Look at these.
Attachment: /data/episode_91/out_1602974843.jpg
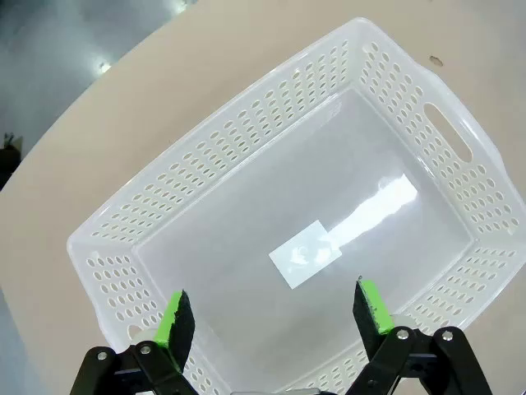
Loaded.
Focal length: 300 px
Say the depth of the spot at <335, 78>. about 23.2 centimetres
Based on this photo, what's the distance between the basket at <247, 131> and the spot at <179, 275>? about 13.7 centimetres
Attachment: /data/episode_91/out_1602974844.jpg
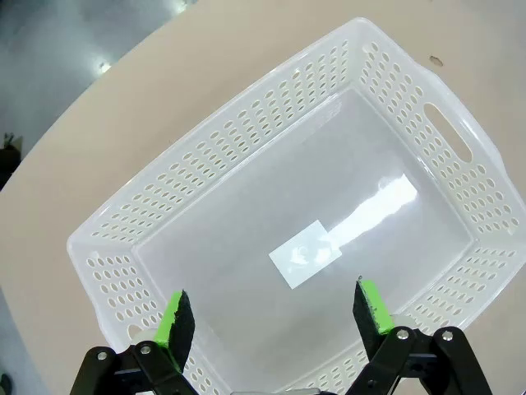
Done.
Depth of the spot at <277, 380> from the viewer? about 22.4 centimetres
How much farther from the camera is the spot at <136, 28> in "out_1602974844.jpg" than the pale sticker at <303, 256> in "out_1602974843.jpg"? 113.0 centimetres
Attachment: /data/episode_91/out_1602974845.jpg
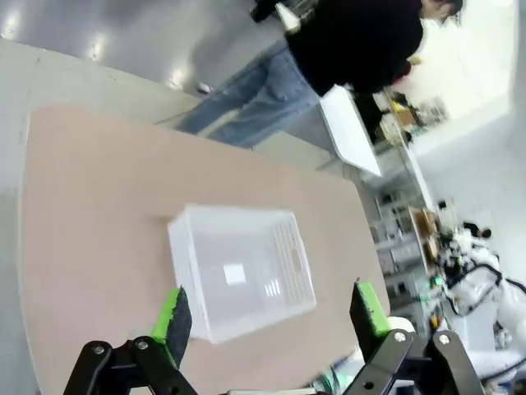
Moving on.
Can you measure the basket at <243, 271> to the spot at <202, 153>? about 25.7 centimetres
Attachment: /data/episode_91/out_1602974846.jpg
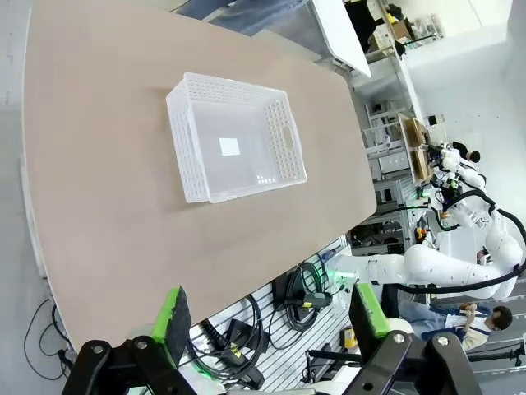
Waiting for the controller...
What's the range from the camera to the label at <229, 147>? about 58.7 centimetres
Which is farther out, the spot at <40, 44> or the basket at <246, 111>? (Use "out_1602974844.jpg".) the spot at <40, 44>
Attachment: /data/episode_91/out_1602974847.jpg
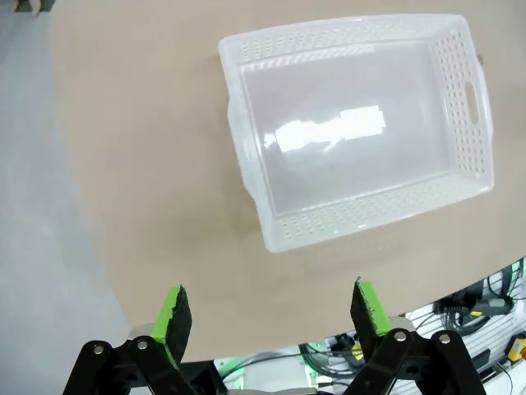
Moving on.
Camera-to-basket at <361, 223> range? about 29.4 centimetres
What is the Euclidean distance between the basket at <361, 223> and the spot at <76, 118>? about 37.2 centimetres
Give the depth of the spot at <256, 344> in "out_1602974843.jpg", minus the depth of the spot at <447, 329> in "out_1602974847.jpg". -33.8 centimetres
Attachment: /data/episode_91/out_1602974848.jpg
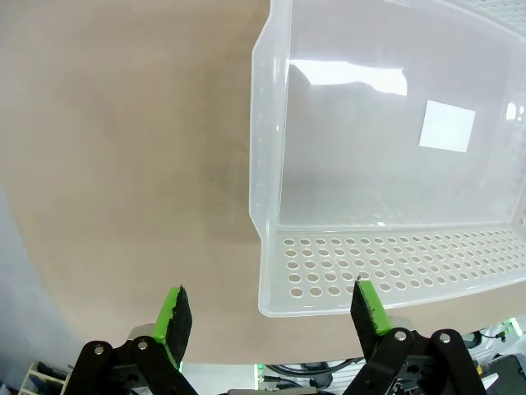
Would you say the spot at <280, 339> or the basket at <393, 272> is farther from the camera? the spot at <280, 339>
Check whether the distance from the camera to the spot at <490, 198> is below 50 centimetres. yes
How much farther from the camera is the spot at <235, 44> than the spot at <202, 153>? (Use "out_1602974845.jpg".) about 211.8 centimetres
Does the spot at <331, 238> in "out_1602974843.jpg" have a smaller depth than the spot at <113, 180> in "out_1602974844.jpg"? yes
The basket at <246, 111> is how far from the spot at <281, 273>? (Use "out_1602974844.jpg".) about 13.0 centimetres
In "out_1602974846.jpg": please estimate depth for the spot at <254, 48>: about 70.7 centimetres
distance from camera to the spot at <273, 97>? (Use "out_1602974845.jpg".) about 117.5 centimetres
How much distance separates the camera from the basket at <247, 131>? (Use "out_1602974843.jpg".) about 22.2 centimetres
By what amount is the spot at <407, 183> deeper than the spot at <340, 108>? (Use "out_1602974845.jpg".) about 228.8 centimetres
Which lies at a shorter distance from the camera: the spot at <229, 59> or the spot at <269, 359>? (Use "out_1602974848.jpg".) the spot at <229, 59>
